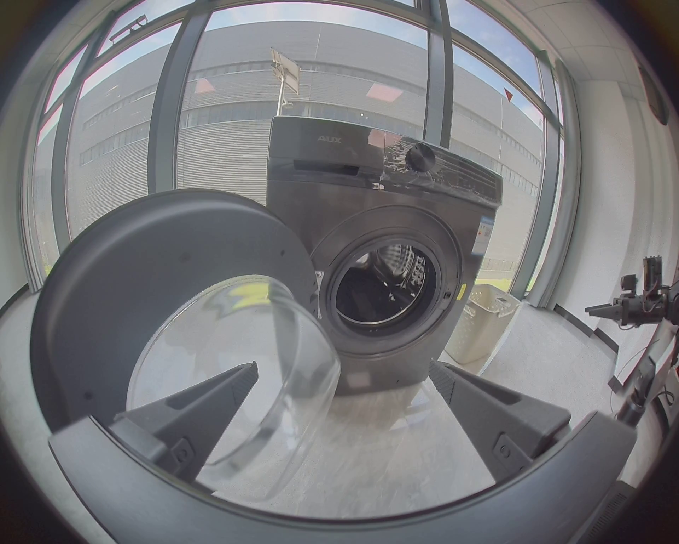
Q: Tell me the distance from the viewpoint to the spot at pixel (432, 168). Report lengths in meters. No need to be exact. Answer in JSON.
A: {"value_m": 0.33}
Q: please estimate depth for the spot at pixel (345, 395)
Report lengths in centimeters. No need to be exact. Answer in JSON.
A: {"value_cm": 62}
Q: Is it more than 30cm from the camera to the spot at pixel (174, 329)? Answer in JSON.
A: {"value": false}
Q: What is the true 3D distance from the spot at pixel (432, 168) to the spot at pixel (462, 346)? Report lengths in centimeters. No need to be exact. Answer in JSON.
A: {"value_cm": 84}
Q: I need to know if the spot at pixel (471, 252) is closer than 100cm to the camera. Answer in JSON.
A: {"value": true}
